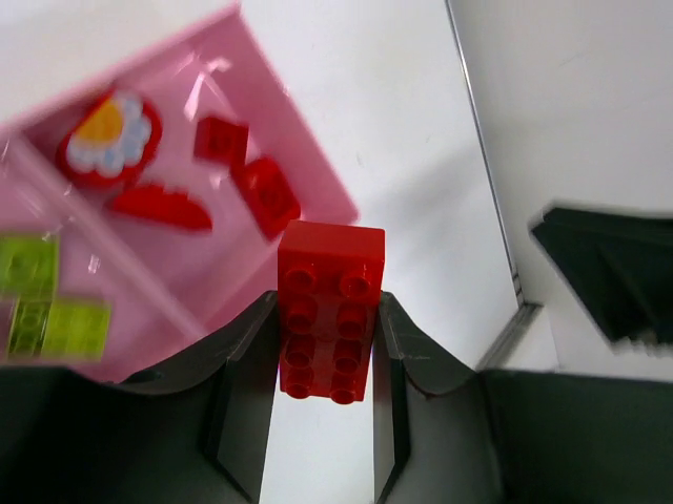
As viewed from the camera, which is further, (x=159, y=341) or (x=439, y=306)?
(x=439, y=306)

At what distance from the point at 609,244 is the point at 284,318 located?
18.4 cm

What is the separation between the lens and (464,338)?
55.8cm

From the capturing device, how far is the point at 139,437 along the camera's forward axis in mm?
52

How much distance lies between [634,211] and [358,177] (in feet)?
1.310

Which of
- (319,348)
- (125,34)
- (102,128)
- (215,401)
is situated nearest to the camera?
(215,401)

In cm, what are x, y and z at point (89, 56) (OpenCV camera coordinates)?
(-15.5, -12.6, 25.7)

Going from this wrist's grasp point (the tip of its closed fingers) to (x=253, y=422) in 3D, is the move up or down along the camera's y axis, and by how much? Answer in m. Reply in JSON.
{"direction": "down", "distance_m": 0.025}

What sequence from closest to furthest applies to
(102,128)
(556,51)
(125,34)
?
(102,128)
(125,34)
(556,51)

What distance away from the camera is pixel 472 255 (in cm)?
56.6

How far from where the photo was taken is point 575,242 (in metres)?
0.227

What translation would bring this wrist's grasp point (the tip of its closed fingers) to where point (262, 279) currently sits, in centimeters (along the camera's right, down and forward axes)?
(-5.2, 0.2, 17.5)

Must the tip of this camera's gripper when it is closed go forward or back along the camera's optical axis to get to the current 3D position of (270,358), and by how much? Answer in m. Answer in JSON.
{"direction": "back", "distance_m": 0.025}

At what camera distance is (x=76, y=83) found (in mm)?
253

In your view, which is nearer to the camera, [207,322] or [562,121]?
[207,322]

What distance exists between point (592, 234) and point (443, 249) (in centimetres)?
29.7

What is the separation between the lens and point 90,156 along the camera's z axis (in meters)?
0.229

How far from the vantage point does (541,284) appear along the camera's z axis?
0.692 m

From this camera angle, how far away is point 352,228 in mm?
134

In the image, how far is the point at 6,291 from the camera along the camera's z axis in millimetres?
218

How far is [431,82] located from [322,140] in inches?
7.73

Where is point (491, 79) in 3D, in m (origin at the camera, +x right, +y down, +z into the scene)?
(0.221, -0.252, 0.583)

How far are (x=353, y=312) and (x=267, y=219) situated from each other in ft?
0.671

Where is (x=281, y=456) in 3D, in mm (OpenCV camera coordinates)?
(-49, 177, 363)

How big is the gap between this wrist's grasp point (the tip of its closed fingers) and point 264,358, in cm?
3.9

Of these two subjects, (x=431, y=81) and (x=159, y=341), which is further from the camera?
(x=431, y=81)

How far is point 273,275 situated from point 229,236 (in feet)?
0.152
